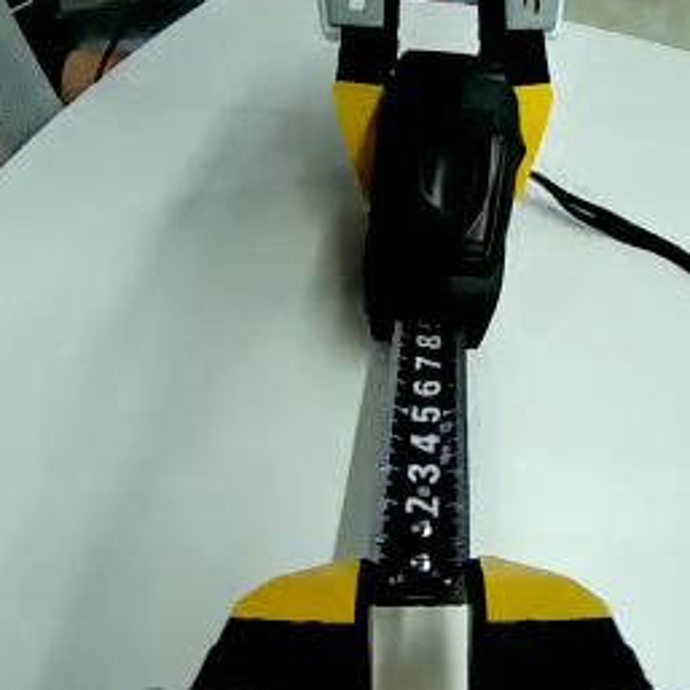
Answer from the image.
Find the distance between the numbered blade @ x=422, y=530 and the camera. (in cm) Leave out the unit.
12.5
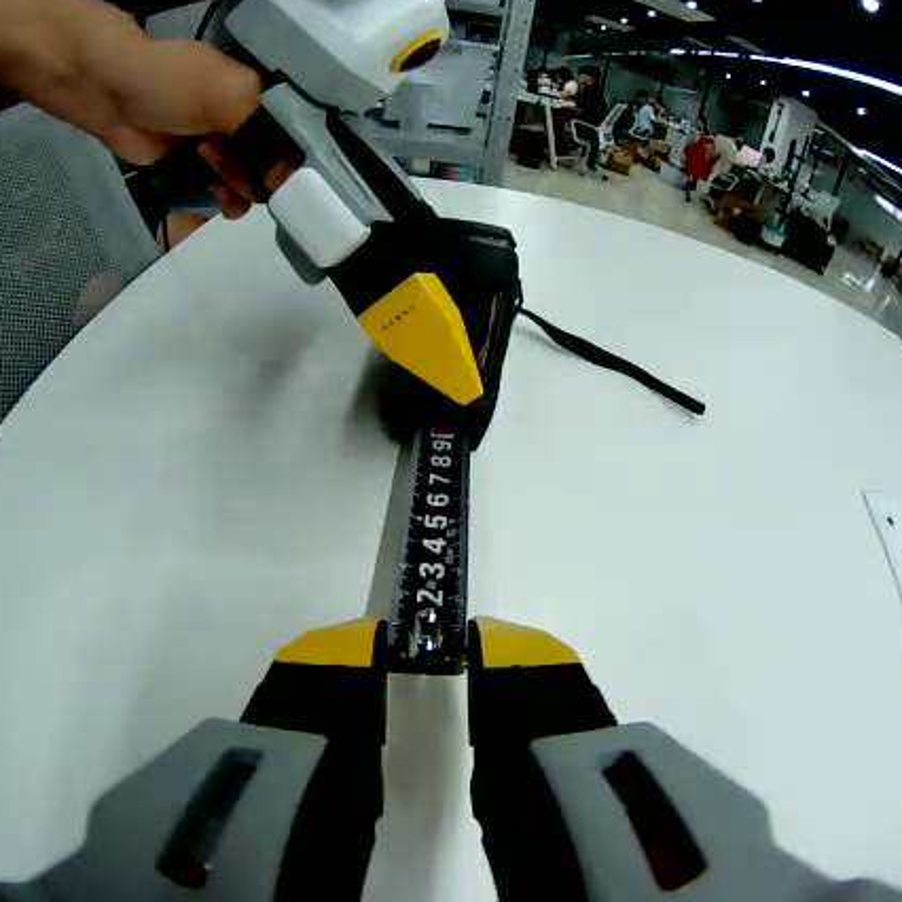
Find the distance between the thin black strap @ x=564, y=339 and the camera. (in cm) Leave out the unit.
26.9
